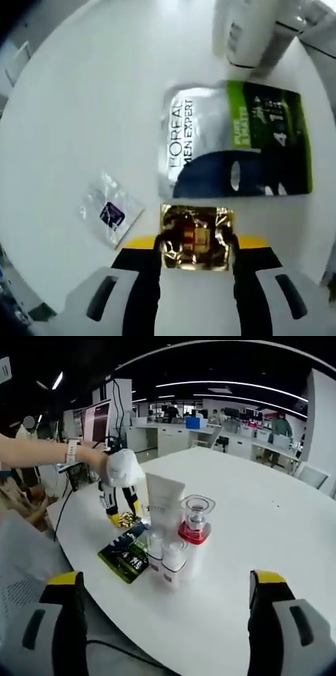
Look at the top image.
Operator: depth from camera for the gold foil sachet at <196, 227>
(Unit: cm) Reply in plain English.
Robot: The gold foil sachet at <196, 227> lies at roughly 11.7 cm from the camera.
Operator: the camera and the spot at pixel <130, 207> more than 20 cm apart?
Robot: no
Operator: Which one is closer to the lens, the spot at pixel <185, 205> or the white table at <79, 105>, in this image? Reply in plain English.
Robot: Weighing the spot at pixel <185, 205> against the white table at <79, 105> for camera distance, the nearer is the spot at pixel <185, 205>.
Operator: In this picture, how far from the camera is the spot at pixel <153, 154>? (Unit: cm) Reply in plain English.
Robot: Measured from the camera, the spot at pixel <153, 154> is 13.4 cm away.
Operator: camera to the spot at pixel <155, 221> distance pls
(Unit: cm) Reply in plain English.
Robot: The spot at pixel <155, 221> lies at roughly 12.7 cm from the camera.
